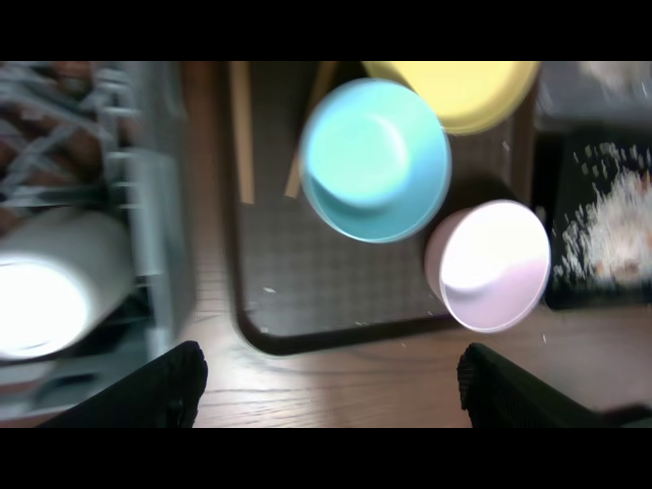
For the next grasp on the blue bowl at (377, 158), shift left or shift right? right
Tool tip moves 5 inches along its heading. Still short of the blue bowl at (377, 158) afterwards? yes
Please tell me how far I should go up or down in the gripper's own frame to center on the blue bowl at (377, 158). 0.5 inches up
